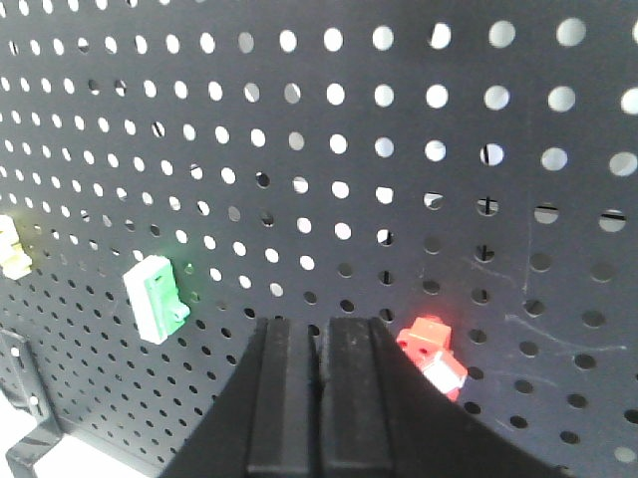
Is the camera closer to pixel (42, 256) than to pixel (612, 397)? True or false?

false

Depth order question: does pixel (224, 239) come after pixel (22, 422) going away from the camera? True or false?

false

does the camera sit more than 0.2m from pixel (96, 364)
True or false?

true

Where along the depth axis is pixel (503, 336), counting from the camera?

0.17m

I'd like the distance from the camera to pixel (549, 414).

0.17m

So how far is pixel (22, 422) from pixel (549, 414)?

0.42m

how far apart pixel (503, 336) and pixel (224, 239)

0.12m

